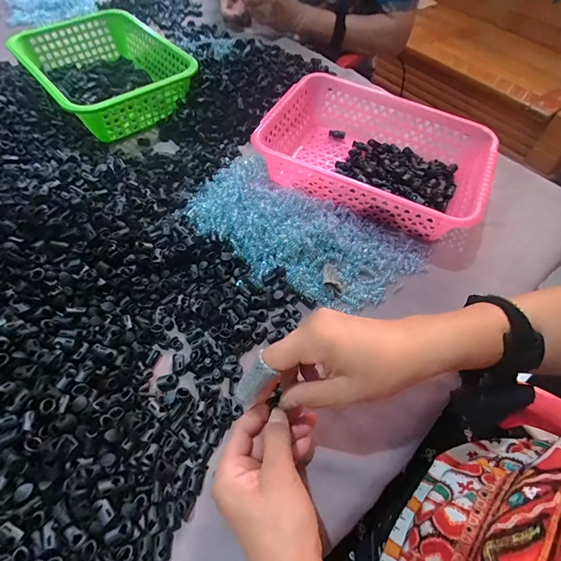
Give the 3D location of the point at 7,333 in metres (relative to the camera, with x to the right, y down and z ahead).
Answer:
(-0.252, 0.049, 0.328)

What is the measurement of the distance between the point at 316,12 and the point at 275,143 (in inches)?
20.99

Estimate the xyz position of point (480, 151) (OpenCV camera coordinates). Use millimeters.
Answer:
(307, -197, 523)

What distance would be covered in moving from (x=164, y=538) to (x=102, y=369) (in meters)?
0.161

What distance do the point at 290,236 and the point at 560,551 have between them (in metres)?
0.348

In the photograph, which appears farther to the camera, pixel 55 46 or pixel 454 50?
pixel 454 50

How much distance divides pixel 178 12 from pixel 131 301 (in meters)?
0.865

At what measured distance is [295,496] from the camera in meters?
0.243

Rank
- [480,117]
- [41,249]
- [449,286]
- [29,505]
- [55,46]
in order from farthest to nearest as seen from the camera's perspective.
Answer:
1. [480,117]
2. [55,46]
3. [449,286]
4. [41,249]
5. [29,505]

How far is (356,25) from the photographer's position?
2.693 ft

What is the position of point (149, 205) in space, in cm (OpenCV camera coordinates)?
(-17.9, -10.3, 47.8)

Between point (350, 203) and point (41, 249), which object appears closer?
point (41, 249)

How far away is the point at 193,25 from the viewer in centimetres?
82.6

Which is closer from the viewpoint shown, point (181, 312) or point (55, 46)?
point (181, 312)

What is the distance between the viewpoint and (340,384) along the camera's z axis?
0.834 feet

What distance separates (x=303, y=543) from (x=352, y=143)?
0.545 m

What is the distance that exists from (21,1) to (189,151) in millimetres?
782

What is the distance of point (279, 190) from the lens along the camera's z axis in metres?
0.480

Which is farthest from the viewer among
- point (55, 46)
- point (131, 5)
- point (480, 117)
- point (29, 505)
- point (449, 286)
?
point (480, 117)

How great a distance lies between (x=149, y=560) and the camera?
28.3 centimetres

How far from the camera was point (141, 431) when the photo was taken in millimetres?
322

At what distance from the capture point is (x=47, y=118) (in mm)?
557

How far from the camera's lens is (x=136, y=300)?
1.317 ft
